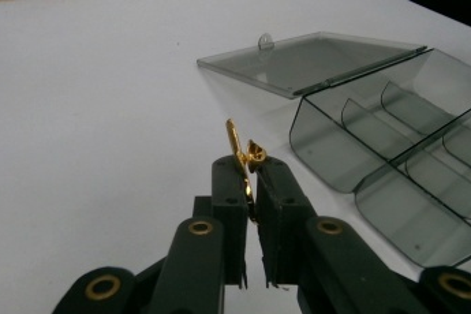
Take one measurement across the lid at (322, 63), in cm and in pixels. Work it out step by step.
Actual size ≈ 16.3 cm
Endpoints: (211, 69), (400, 60)
Size in the image = sqrt((400 - 211)^2 + (69 - 60)^2) = 189 px
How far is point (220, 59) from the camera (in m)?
0.298
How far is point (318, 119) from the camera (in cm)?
18.6
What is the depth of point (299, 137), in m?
0.207
